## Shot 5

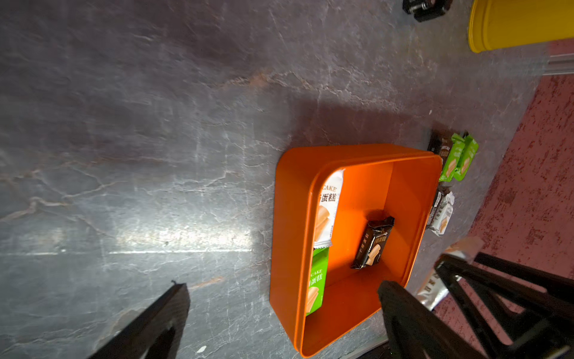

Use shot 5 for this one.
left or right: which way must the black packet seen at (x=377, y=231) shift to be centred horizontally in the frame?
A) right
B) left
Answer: B
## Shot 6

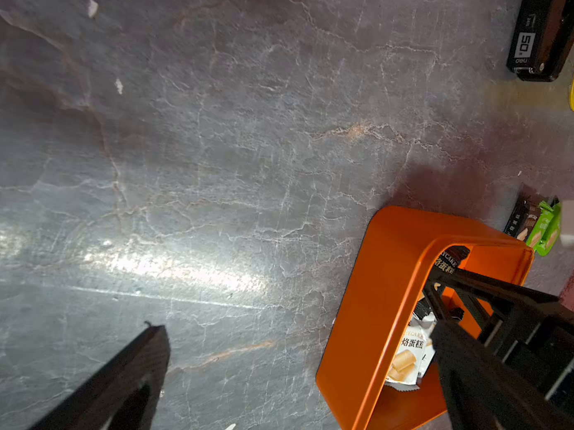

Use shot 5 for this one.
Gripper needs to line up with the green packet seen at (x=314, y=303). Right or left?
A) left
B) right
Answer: B
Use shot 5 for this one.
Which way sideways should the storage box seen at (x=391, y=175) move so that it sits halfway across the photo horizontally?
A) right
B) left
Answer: B
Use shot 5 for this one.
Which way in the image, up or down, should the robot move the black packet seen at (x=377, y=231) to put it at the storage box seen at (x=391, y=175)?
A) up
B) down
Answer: A
